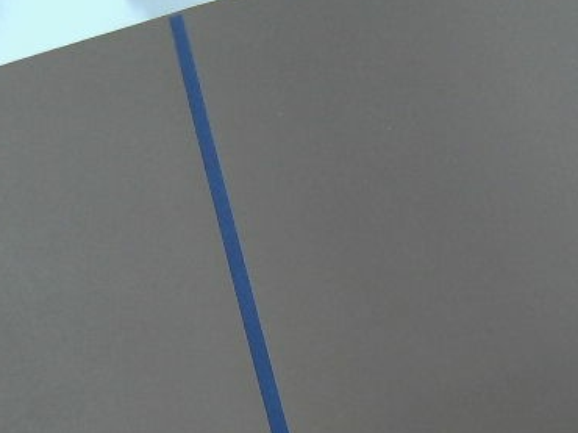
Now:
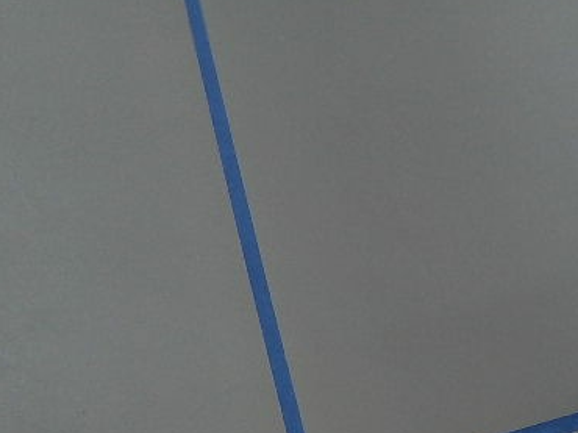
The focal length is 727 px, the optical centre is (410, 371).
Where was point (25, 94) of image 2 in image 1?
[26, 173]
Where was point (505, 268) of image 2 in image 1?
[509, 343]
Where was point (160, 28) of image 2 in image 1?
[159, 105]
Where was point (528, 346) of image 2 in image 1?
[534, 423]
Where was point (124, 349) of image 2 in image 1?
[128, 432]
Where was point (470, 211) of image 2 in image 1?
[473, 286]
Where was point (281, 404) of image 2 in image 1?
out of view
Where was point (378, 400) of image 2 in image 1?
out of view
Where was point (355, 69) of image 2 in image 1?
[355, 143]
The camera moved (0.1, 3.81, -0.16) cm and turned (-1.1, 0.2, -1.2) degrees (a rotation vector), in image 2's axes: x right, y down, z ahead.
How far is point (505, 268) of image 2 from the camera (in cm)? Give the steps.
Match in image 1: (509, 343)
Lens distortion: small
Without the rotation = (509, 343) rotated by (1.1, -0.2, 1.2) degrees = (507, 331)
Shift in y = 331 - 268 = 63 px
Pixels from centre = 331 - 371 = -40 px
Depth = (focal length · move down - pixels from centre · move ahead) / shift = (727 · 3.81 - (-40) · (-0.16)) / 63 = (2769.87 - 6.4) / 63 = 2763.47 / 63 = 43.9 cm
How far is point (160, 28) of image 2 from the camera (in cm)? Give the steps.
Match in image 1: (159, 105)
Lens distortion: small
Without the rotation = (159, 105) rotated by (1.1, -0.2, 1.2) degrees = (160, 83)
Shift in y = 83 - 28 = 55 px
Pixels from centre = 83 - 371 = -288 px
Depth = (focal length · move down - pixels from centre · move ahead) / shift = (727 · 3.81 - (-288) · (-0.16)) / 55 = (2769.87 - 46.08) / 55 = 2723.79 / 55 = 49.5 cm
